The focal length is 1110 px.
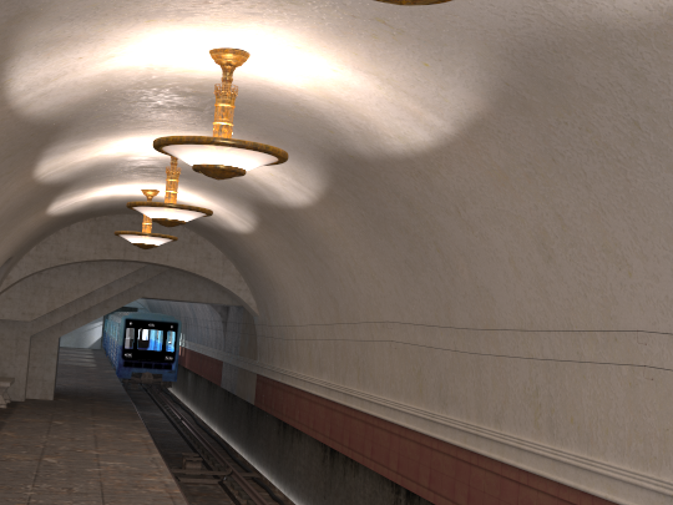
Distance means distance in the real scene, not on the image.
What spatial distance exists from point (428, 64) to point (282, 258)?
1056 centimetres

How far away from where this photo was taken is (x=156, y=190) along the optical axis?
17552mm

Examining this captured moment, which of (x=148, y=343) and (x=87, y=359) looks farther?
(x=87, y=359)

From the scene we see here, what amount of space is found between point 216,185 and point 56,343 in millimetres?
10084

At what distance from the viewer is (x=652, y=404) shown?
7281mm

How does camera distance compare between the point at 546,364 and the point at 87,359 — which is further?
the point at 87,359

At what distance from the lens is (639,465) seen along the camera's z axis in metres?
7.46

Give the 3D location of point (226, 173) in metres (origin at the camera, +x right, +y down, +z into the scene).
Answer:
(-0.81, -0.57, 8.10)

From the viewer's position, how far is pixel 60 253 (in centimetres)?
2187

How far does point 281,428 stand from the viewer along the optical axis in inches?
819

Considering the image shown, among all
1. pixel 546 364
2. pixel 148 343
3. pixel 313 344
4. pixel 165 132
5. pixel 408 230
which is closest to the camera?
pixel 546 364

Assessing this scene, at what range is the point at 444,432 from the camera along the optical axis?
1138 centimetres

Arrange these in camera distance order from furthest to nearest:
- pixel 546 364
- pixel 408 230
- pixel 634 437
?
pixel 408 230 > pixel 546 364 > pixel 634 437

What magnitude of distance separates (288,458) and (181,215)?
27.3 feet

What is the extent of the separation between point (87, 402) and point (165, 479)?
11.2m

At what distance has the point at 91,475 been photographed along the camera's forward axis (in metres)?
13.5

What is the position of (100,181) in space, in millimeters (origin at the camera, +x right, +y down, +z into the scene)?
(-3395, -1020, 15859)

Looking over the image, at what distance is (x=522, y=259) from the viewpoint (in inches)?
343

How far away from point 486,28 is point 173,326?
1359 inches

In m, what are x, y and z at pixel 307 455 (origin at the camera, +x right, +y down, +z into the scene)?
(-0.49, 3.37, 18.31)

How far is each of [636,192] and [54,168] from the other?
806cm

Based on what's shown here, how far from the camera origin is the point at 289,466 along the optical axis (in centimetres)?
1965
